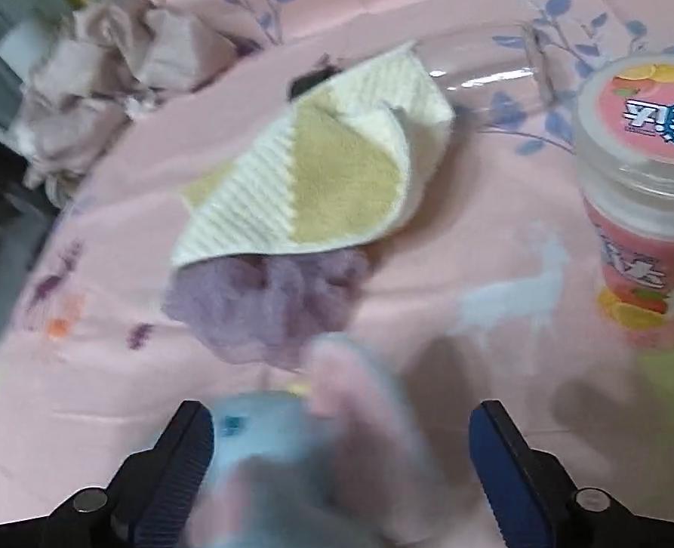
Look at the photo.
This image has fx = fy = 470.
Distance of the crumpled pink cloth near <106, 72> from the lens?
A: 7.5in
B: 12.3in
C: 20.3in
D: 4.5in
C

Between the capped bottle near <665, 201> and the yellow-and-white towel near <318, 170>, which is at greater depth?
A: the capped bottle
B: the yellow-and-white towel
B

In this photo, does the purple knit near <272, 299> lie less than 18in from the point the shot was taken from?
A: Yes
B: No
A

